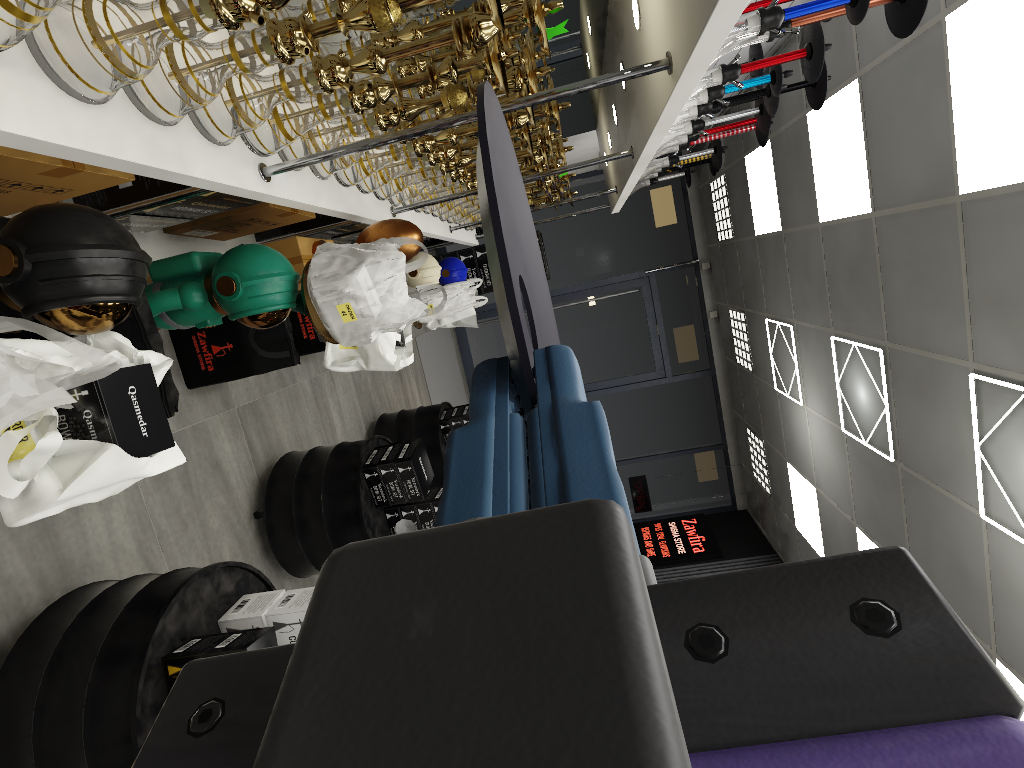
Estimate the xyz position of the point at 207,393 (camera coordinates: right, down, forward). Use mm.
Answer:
(-1226, 38, 2294)

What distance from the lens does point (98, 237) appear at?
1.037m

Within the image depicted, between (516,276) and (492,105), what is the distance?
5.4cm

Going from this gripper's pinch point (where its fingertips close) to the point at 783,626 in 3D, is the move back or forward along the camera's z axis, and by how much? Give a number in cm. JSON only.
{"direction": "back", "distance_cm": 9.6}

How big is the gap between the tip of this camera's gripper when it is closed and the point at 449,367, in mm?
5880

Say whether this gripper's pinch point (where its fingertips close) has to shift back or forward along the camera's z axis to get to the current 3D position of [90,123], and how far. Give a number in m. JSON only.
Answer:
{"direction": "forward", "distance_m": 0.802}

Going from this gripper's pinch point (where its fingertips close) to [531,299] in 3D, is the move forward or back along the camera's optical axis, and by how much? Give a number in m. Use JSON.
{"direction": "forward", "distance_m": 0.067}

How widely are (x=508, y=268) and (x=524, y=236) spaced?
125 millimetres

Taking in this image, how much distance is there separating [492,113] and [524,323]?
69 mm

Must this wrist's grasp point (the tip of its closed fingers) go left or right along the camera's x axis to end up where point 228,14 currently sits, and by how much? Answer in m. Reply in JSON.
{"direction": "left", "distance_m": 0.442}

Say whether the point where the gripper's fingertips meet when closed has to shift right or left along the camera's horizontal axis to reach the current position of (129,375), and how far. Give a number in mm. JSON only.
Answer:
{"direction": "left", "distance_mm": 713}

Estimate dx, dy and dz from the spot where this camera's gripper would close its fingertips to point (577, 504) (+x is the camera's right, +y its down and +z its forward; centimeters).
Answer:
(0.1, 0.9, -10.3)

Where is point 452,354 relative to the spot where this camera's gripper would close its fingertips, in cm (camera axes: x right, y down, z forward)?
(-65.6, -32.5, 606.4)

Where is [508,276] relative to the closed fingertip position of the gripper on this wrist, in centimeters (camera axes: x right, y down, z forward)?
(-0.6, -2.7, -3.0)

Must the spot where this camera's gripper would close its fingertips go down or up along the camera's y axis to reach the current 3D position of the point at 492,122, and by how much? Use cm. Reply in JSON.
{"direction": "up", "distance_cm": 8.8}

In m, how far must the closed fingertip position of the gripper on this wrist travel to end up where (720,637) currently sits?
0.100

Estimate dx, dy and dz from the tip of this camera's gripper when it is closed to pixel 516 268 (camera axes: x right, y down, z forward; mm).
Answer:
(-4, -42, 34)

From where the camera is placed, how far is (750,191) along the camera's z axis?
4233 millimetres

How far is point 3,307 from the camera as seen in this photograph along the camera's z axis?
42.57 inches

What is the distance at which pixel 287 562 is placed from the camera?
7.943ft
